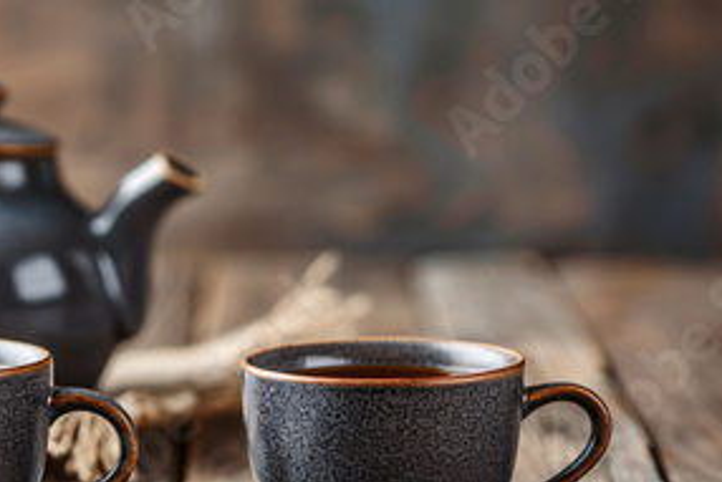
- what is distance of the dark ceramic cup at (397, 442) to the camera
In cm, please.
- The dark ceramic cup at (397, 442) lies at roughly 80.2 centimeters from the camera.
